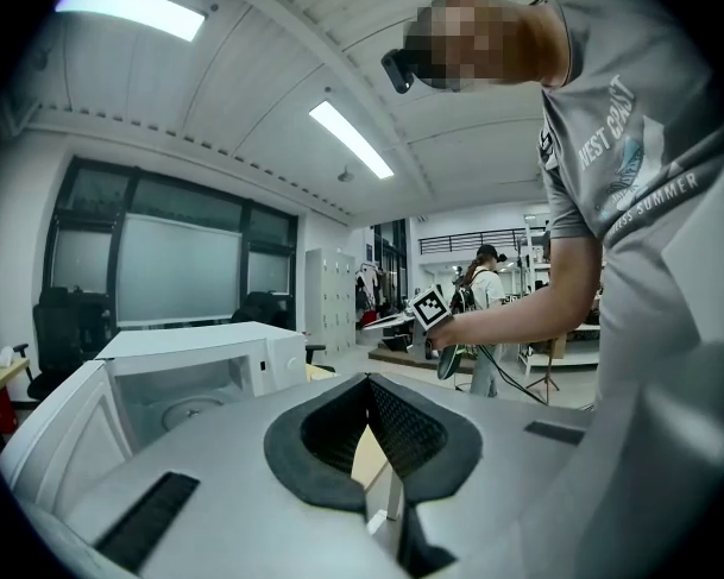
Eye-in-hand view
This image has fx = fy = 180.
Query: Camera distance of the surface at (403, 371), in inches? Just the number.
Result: 99.1
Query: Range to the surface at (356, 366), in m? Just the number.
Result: 2.703
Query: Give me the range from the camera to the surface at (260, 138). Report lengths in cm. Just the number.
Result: 160.1
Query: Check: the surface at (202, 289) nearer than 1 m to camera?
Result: no
